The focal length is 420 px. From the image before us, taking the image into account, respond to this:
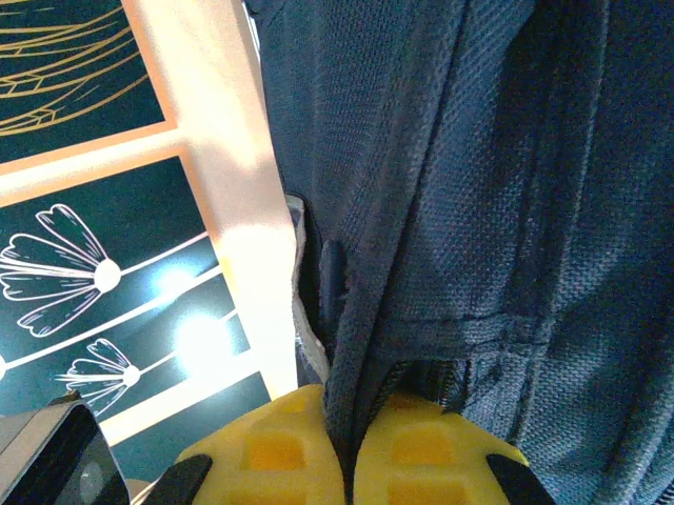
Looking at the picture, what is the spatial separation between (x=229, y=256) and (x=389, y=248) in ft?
1.77

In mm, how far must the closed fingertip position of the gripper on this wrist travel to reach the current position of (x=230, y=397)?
614

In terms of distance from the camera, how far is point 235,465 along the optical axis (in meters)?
0.06

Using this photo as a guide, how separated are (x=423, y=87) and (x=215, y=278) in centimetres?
55.6

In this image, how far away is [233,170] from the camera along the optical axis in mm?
554

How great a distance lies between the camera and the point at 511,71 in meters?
0.07

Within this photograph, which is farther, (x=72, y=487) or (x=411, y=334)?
(x=72, y=487)

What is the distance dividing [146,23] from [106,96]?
93mm

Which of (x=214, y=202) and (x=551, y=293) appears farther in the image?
(x=214, y=202)

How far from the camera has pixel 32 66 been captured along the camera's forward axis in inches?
16.92

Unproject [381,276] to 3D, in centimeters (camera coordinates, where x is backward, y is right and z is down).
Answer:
(-7.2, 0.8, 0.3)

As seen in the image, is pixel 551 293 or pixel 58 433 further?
pixel 58 433

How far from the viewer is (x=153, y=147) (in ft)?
1.65

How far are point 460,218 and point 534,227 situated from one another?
16 mm

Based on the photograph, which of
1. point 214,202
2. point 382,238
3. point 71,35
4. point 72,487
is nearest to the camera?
point 382,238

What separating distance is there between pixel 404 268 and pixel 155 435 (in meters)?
0.66

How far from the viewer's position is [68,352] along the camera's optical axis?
0.52 meters

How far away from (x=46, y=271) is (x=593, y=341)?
1.845ft

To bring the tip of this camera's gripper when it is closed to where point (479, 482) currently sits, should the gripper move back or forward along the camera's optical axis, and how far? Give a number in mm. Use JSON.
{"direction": "back", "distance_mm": 38}

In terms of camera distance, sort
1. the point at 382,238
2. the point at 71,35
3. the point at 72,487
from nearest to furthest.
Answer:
1. the point at 382,238
2. the point at 72,487
3. the point at 71,35

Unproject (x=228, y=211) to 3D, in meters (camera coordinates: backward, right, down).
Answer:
(-0.567, -0.148, -0.061)

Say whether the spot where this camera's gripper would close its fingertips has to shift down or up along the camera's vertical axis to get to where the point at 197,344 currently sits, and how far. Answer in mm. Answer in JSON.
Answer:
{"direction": "down", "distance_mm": 93}

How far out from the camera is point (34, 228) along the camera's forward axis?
1.537 feet

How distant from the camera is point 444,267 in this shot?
73mm

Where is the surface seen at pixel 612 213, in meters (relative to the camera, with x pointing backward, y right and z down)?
(-0.078, 0.052, -0.008)

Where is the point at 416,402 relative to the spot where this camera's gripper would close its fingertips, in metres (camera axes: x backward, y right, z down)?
(0.012, 0.013, -0.006)

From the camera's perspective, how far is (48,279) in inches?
19.21
